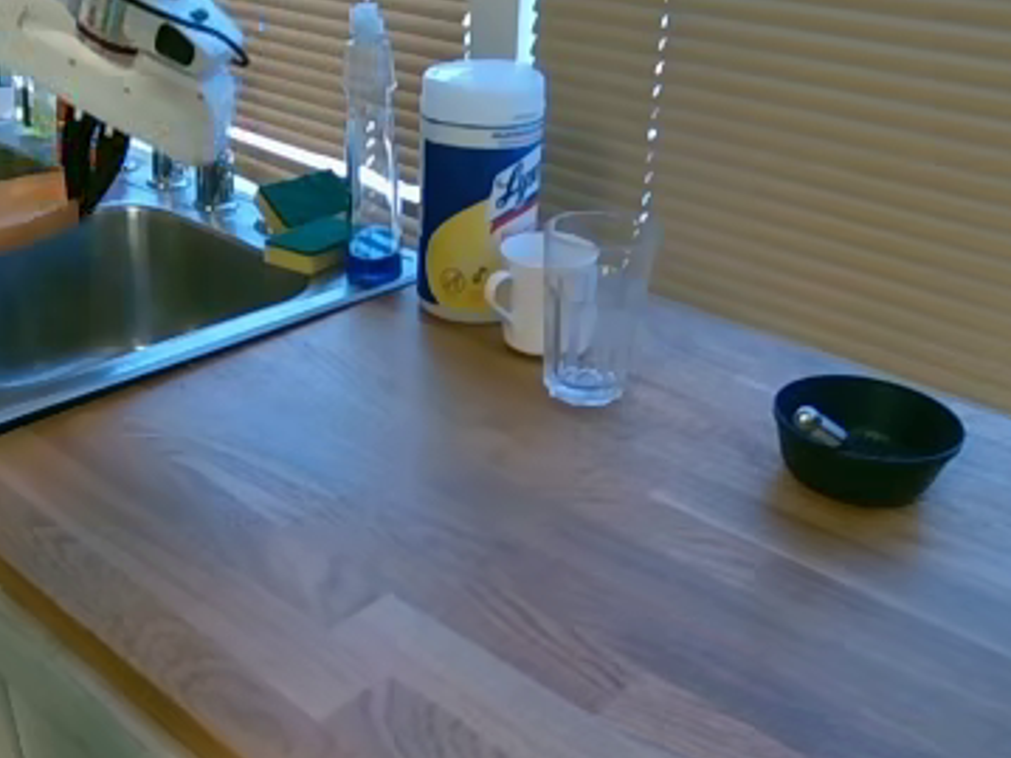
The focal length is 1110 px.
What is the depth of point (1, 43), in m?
0.851
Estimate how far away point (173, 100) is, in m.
0.834
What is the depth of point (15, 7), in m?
0.830
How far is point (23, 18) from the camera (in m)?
0.836
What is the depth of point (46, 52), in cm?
84.3
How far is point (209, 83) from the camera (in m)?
0.811
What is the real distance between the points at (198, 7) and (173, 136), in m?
0.094
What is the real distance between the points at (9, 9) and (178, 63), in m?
0.148
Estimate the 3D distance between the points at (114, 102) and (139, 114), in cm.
2.2
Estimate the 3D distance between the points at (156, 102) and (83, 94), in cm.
6.3
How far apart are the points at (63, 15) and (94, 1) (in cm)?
5.4
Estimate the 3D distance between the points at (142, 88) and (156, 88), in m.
0.011
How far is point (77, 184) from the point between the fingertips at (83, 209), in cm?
2.9
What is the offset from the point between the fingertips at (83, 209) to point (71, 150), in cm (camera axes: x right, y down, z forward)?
0.2, -3.7, -4.1
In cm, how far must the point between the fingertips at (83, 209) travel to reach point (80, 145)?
6.3
